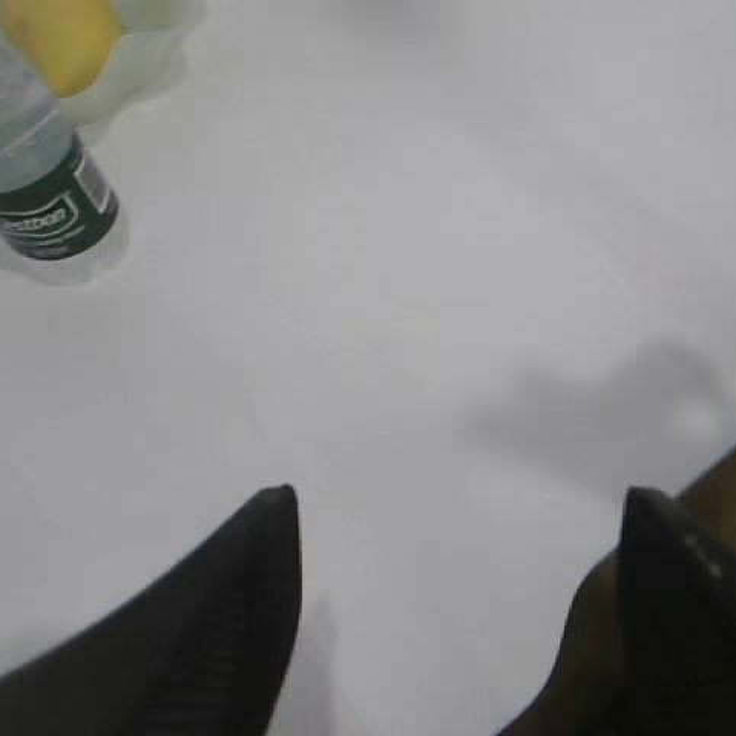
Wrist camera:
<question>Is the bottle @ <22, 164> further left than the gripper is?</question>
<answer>Yep.</answer>
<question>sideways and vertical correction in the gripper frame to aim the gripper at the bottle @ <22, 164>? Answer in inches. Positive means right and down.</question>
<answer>-7.5, -0.9</answer>
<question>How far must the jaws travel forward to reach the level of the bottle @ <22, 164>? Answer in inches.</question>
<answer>9.6</answer>
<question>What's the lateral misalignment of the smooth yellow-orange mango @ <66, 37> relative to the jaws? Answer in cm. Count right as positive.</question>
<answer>-22.1</answer>
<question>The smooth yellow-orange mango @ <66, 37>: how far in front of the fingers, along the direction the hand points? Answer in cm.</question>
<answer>37.1</answer>
